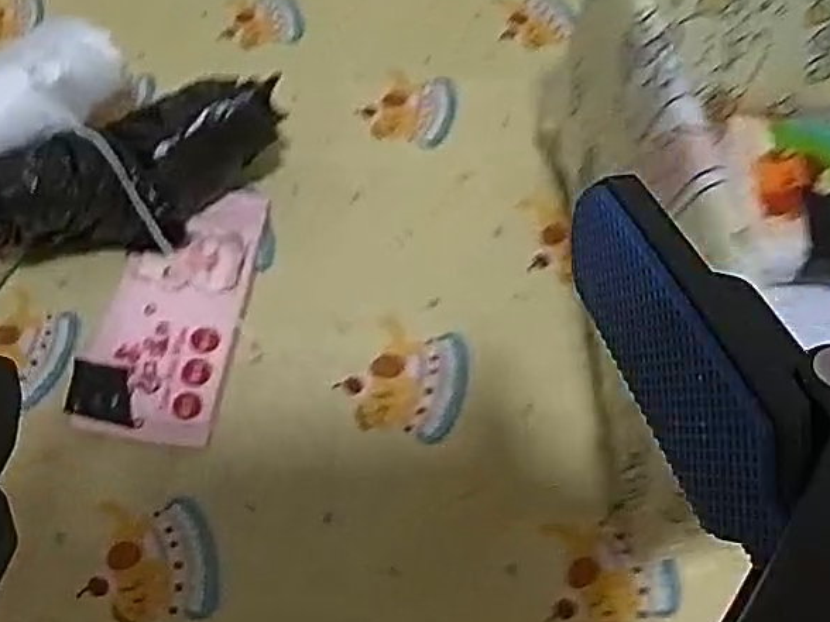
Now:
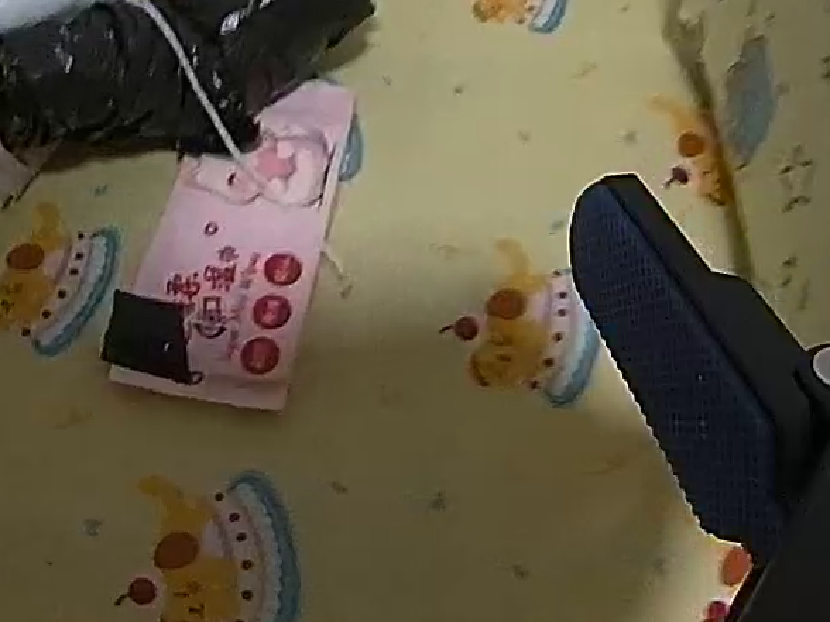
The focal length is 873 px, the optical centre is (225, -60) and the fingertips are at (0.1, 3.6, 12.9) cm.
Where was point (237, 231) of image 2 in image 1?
[170, 311]
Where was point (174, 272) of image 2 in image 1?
[120, 343]
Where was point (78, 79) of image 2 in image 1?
[42, 195]
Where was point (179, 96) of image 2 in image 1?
[123, 207]
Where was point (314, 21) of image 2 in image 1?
[231, 146]
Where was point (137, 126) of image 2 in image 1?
[90, 231]
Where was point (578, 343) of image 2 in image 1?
[445, 395]
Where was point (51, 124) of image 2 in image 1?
[22, 229]
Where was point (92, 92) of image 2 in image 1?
[53, 204]
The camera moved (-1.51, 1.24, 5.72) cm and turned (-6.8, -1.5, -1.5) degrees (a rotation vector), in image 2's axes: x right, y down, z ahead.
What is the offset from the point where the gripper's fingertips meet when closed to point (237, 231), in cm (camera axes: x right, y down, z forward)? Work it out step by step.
Same point in image 1: (170, 311)
Lens distortion: too large to triangulate
Estimated depth ≈ 19.5 cm
Right of the camera ≈ 0.3 cm
Down from the camera ≈ 6.8 cm
Offset = (right, down, depth) − fingertips = (0.3, 6.8, 19.5) − (0.1, 3.6, 12.9) = (0.2, 3.2, 6.6) cm
Between the fingers? no
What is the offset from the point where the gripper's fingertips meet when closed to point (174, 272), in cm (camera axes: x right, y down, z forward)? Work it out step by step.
Same point in image 1: (120, 343)
Lens distortion: too large to triangulate
Estimated depth ≈ 18.9 cm
Right of the camera ≈ -1.2 cm
Down from the camera ≈ 7.6 cm
Offset = (right, down, depth) − fingertips = (-1.2, 7.6, 18.9) − (0.1, 3.6, 12.9) = (-1.3, 4.0, 6.0) cm
Between the fingers? no
